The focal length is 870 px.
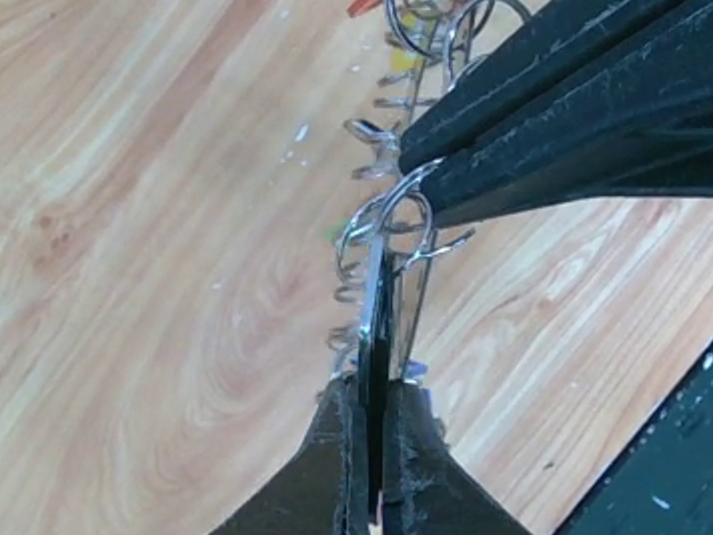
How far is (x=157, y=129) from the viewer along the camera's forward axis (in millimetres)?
402

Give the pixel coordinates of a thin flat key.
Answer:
(397, 325)

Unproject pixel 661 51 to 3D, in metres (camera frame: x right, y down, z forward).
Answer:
(0.037, -0.026, 0.105)

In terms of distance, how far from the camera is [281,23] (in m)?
0.398

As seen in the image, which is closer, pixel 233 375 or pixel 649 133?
pixel 649 133

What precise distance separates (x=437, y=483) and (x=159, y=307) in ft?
1.076

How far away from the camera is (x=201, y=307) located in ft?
1.336

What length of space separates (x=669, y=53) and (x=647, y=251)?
31.4 centimetres

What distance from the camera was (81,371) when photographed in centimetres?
41.0

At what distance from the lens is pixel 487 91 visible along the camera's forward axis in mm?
125

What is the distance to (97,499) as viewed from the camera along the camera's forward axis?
414 mm

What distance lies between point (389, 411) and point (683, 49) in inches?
2.44

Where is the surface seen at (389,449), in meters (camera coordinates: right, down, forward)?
(0.004, 0.023, 0.109)

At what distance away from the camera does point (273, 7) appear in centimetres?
39.8

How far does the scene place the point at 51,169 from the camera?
1.326ft

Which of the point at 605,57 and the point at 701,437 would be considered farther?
the point at 701,437

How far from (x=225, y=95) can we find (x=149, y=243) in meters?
0.077
